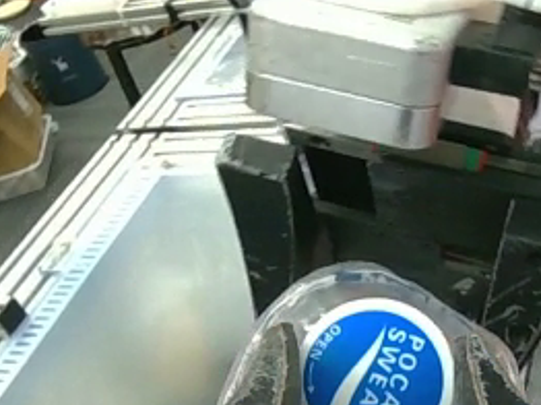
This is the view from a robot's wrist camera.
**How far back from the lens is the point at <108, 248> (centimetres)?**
89.5 centimetres.

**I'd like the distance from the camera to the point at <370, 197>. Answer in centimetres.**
25.2 centimetres.

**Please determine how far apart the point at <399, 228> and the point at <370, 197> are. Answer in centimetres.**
1.5 centimetres.

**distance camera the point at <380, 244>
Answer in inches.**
10.2 inches.

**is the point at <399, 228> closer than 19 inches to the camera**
Yes.

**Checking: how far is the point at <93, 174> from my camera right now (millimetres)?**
1036 millimetres.

